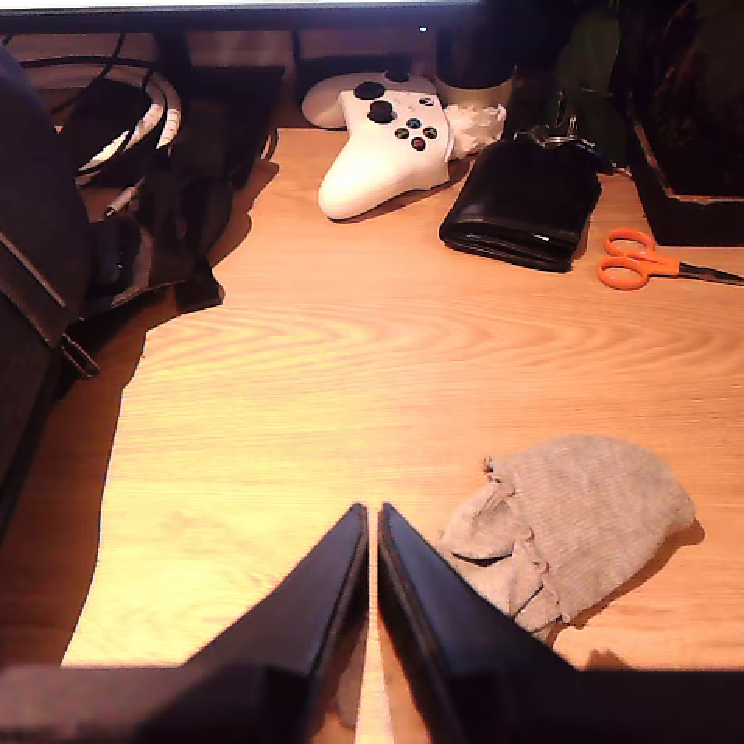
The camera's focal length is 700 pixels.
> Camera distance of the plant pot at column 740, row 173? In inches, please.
~17.7 in
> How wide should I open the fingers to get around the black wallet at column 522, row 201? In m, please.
~0.089 m
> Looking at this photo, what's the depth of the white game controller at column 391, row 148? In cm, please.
~49.5 cm
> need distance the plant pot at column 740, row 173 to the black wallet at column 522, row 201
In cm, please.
~13.5 cm
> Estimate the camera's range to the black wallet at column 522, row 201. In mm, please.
~472 mm
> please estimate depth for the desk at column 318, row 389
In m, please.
~0.419 m
